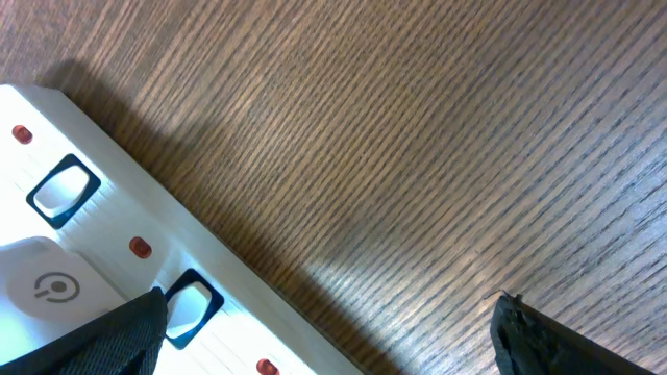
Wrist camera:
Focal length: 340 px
camera range to the spot at 595,76:
90mm
distance from camera to the spot at 223,145:
117mm
deeper object, the spot at 22,348 vs the spot at 579,308:
The spot at 579,308
measured distance the spot at 579,308 to the spot at 22,348:
143mm
depth of the spot at 331,76:
106mm
measured distance the spot at 331,76 to the spot at 425,204:
50mm
